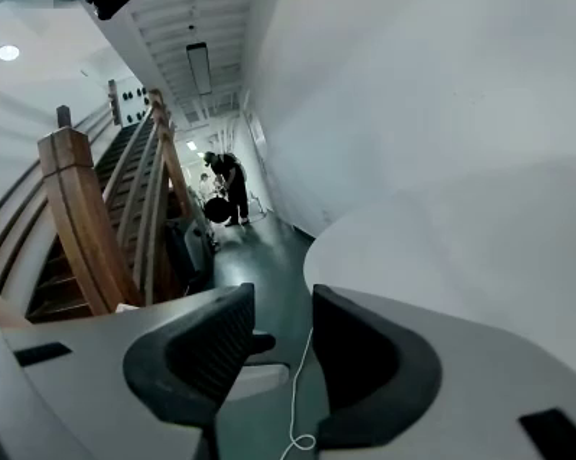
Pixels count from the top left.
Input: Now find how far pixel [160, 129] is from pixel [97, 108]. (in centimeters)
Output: 248.7 cm
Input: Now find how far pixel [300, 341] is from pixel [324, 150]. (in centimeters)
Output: 123.3 cm
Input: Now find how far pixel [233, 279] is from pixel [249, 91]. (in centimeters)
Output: 245.5 cm
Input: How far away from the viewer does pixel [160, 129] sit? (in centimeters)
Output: 225.9 cm
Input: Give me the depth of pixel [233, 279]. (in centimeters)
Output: 230.6 cm
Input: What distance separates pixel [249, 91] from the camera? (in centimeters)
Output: 258.8 cm
